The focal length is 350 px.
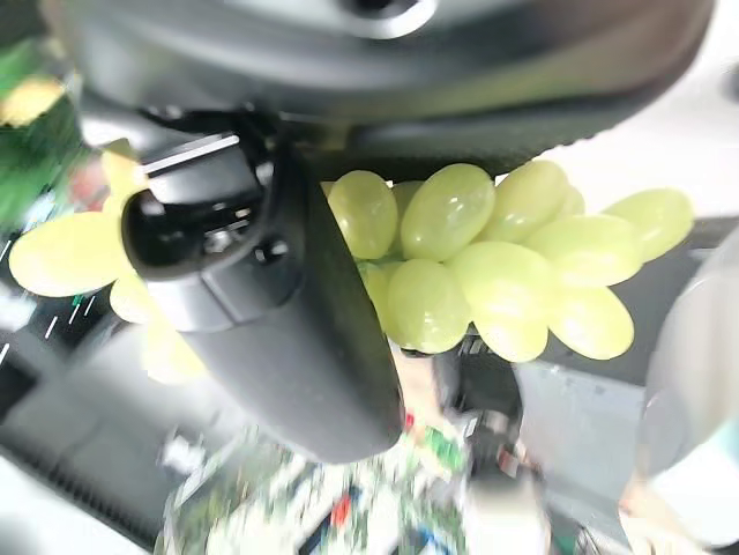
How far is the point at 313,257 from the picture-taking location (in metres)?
0.061

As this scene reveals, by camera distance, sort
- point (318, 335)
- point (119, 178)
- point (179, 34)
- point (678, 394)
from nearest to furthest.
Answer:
point (179, 34) → point (318, 335) → point (119, 178) → point (678, 394)

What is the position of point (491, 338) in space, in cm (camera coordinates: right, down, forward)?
(3.7, 1.5, 10.4)

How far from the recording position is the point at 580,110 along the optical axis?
6.3cm

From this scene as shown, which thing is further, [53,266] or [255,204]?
[53,266]

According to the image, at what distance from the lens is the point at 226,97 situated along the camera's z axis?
0.050 m

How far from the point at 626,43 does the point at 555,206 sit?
0.232 ft

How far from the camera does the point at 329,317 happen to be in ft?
0.218

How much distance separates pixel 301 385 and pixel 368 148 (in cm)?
5.3

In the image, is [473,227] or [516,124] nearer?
[516,124]

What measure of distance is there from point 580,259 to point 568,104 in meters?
0.057

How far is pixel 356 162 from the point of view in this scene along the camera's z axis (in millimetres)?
88

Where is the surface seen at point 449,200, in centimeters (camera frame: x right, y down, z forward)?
(2.3, -2.5, 9.7)

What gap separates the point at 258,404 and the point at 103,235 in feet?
0.221

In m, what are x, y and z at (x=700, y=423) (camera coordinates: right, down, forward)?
(0.145, 0.058, 0.149)

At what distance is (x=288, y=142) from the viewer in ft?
0.202

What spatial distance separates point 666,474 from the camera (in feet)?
0.546

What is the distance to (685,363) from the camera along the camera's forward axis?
16.8cm

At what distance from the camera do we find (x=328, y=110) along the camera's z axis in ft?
0.192

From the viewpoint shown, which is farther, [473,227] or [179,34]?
[473,227]

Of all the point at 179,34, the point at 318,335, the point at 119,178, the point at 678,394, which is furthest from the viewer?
the point at 678,394

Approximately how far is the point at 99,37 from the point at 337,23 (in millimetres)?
28

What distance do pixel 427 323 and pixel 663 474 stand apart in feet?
0.549
